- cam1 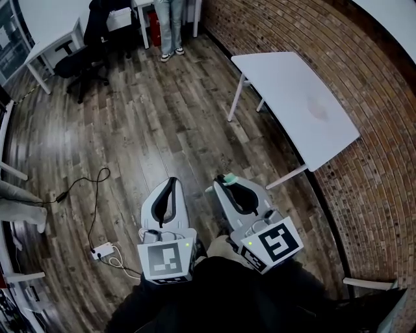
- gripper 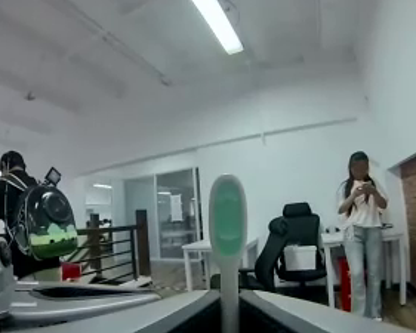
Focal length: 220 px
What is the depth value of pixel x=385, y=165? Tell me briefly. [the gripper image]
The z-distance from the camera to pixel x=385, y=165 is 2.04 m.
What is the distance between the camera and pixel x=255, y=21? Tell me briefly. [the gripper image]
Measured from the camera, pixel x=255, y=21 is 2.27 m away.
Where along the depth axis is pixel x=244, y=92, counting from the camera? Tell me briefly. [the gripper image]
The distance between the lens and pixel x=244, y=92 is 3.17 m.
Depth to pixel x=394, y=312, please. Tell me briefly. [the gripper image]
Pixel x=394, y=312 has a depth from the camera of 1.34 m.
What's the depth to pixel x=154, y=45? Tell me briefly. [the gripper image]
From where the picture was taken, pixel x=154, y=45 is about 2.74 m away.
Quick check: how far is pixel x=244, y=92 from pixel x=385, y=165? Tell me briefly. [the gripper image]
The estimated distance from pixel x=385, y=165 to pixel x=244, y=92 is 2.11 m.
